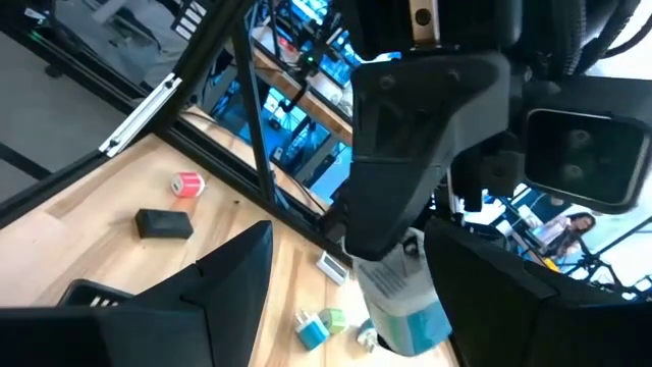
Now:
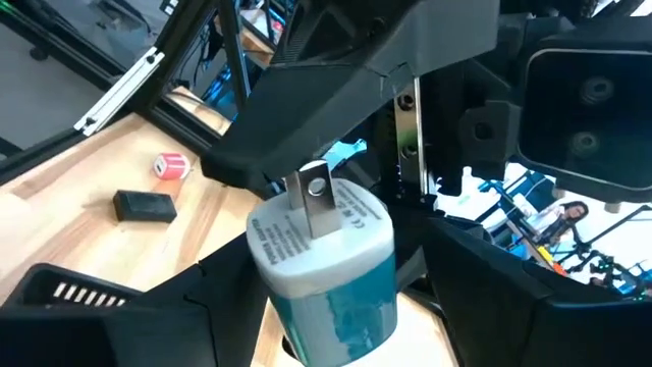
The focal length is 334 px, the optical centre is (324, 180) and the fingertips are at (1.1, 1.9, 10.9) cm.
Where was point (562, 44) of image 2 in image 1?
[550, 106]
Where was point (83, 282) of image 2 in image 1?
[113, 296]
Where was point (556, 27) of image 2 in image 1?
[546, 88]
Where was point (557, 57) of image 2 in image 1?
[547, 116]
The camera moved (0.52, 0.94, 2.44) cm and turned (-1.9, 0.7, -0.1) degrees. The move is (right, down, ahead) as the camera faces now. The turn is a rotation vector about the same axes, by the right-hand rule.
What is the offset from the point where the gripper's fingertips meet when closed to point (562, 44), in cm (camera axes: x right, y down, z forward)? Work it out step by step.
In image 1: (550, 106)
Lens distortion: small
Corrected for the turn = (550, 106) rotated by (1.9, -0.7, 0.1) degrees = (546, 95)
Shift in y = 95 − 44 = 51 px
Pixels from centre = 95 − 180 = -85 px
Depth = (focal length × move down − pixels from centre × move ahead) / shift = (334 × 0.94 − (-85) × 2.44) / 51 = (313.96 − (-207.4)) / 51 = 521.36 / 51 = 10.2 cm
Right of the camera = (x − centre x) × depth / focal length = (562 − 324) × 10.2 / 334 = 7.3 cm
Down from the camera = (y − centre y) × depth / focal length = (44 − 180) × 10.2 / 334 = -4.2 cm
From the fingertips = (right, down, depth) − fingertips = (7.3, -4.2, 10.2) − (1.1, 1.9, 10.9) = (6.2, -6.1, -0.7) cm
Is that point where the fingertips would close? no
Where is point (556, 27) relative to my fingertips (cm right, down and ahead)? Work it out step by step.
In image 1: (546, 88)
Lens distortion: small
Corrected for the turn = (546, 88) rotated by (1.9, -0.7, 0.1) degrees = (542, 77)
Shift in y = 77 − 27 = 50 px
Pixels from centre = 77 − 180 = -103 px
Depth = (focal length × move down − pixels from centre × move ahead) / shift = (334 × 0.94 − (-103) × 2.44) / 50 = (313.96 − (-251.32)) / 50 = 565.28 / 50 = 11.3 cm
Right of the camera ≈ 8.0 cm
Down from the camera ≈ -5.3 cm
From the fingertips = (right, down, depth) − fingertips = (8.0, -5.3, 11.3) − (1.1, 1.9, 10.9) = (6.9, -7.2, 0.4) cm
Is that point where the fingertips would close? no
